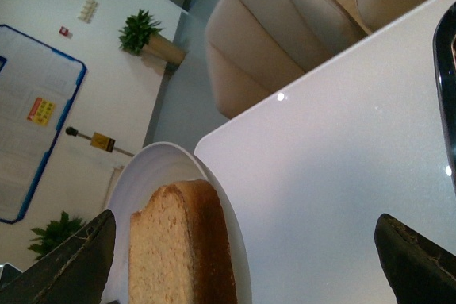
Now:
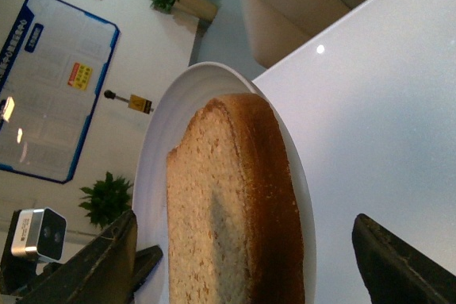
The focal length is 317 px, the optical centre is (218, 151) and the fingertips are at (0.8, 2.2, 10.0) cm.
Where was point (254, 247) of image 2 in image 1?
out of view
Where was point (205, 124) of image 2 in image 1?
[166, 201]
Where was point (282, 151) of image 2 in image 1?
[224, 234]
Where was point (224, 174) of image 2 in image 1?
[179, 249]
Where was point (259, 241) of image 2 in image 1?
out of view
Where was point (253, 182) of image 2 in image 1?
[200, 261]
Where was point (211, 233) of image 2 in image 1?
[167, 297]
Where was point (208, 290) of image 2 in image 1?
out of view
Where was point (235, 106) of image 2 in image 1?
[189, 196]
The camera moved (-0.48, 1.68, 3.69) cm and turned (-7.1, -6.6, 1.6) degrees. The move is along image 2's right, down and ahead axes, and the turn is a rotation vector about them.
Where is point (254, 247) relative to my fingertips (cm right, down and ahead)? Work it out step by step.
In image 1: out of view, so can't triangulate
Depth by eye ≈ 9.9 cm
Right of the camera = (x - centre x) · depth / focal length = (254 - 218) · 9.9 / 317 = 1.1 cm
Down from the camera = (y - centre y) · depth / focal length = (247 - 151) · 9.9 / 317 = 3.0 cm
From the fingertips = (right, down, depth) - fingertips = (1.1, 3.0, 9.9) - (0.8, 2.2, 10.0) = (0.3, 0.8, -0.1) cm
Between the fingers? yes
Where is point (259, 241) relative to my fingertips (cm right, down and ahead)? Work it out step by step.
In image 1: out of view, so can't triangulate
Depth by eye ≈ 9.9 cm
Right of the camera = (x - centre x) · depth / focal length = (259 - 218) · 9.9 / 317 = 1.3 cm
Down from the camera = (y - centre y) · depth / focal length = (241 - 151) · 9.9 / 317 = 2.8 cm
From the fingertips = (right, down, depth) - fingertips = (1.3, 2.8, 9.9) - (0.8, 2.2, 10.0) = (0.5, 0.6, -0.1) cm
Between the fingers? yes
